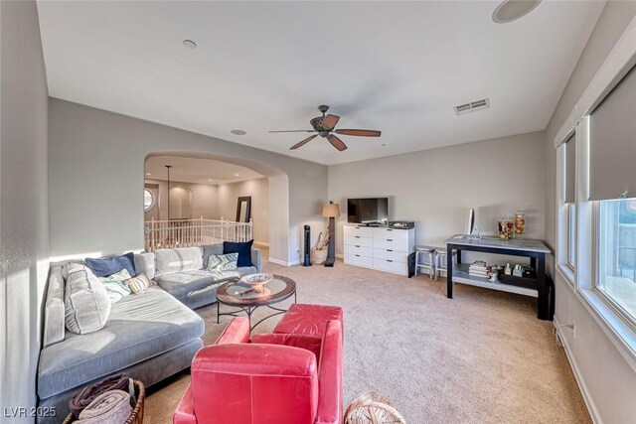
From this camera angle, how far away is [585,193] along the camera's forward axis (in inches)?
75.7

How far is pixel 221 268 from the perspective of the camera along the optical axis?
3.65 metres

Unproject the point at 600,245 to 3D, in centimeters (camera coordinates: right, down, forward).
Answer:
(215, 26, 184)

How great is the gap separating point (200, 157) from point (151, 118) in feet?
3.79

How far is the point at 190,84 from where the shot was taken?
2.46 m

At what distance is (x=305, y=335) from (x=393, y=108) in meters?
2.73

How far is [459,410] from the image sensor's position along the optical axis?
65.3 inches

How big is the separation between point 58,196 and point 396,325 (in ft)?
13.9

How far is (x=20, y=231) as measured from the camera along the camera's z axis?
121cm

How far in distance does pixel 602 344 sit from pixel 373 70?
2.57m

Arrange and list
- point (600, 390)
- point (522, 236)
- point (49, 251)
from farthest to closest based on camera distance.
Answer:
point (522, 236) → point (49, 251) → point (600, 390)

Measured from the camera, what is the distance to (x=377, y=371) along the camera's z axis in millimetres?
2039

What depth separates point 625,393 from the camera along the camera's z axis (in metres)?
1.25

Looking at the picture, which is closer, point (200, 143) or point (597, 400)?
point (597, 400)

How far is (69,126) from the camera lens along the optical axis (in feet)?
9.45

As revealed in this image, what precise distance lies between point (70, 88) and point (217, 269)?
267cm

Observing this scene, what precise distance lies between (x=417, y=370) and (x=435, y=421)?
1.61ft

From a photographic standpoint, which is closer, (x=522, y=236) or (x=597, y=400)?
(x=597, y=400)

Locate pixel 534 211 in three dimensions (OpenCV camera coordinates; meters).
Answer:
(3.51, -0.02, 3.92)

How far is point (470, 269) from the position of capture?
3.74m

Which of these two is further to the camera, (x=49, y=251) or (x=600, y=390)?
(x=49, y=251)

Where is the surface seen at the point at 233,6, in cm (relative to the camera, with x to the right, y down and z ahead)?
(-53, -129, 151)

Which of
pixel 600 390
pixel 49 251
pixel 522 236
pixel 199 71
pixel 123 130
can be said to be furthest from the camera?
pixel 522 236
